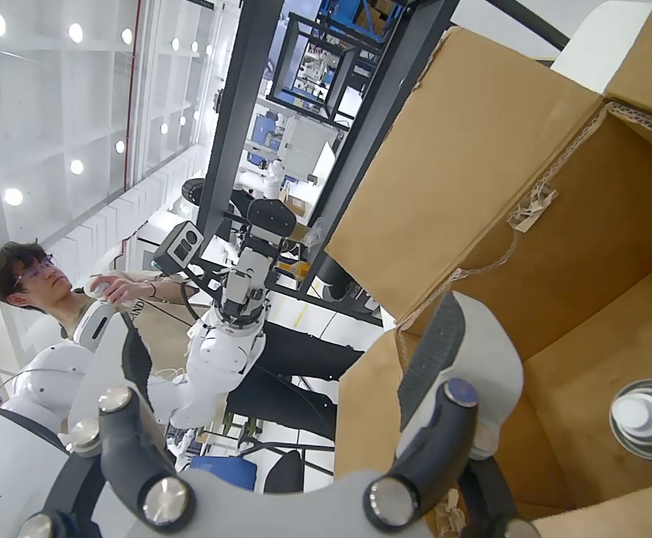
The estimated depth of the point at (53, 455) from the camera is 33 centimetres.
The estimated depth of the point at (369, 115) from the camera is 80 centimetres.
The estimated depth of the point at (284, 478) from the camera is 113 centimetres.
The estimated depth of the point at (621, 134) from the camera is 19 centimetres.
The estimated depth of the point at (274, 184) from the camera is 146 centimetres.
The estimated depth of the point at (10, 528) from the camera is 25 centimetres.
